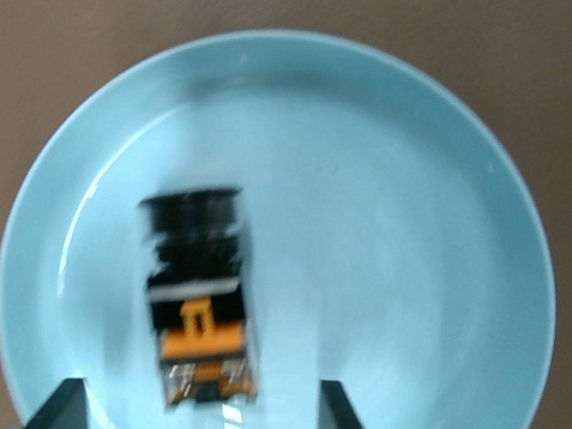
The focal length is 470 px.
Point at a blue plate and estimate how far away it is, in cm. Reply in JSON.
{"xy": [402, 276], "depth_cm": 16.0}
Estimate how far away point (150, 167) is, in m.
0.162
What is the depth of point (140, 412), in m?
0.168
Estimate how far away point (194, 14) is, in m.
0.167
